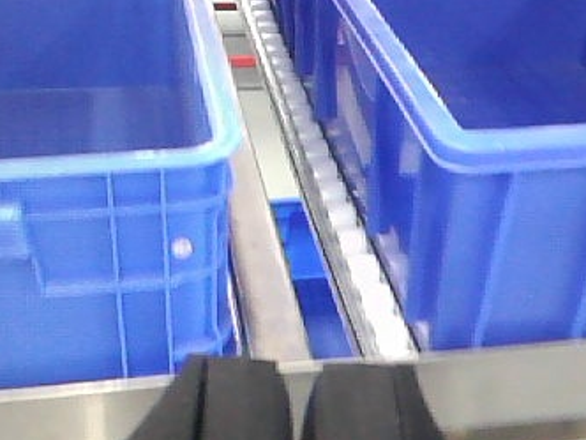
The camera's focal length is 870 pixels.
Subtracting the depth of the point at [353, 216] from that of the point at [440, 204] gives -0.202 m.
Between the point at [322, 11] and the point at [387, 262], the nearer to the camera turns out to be the point at [387, 262].
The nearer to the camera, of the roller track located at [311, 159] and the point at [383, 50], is the point at [383, 50].
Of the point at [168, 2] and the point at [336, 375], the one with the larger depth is the point at [168, 2].
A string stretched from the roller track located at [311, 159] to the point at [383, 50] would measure 0.231 m.
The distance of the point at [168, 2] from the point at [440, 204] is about 0.396 m.
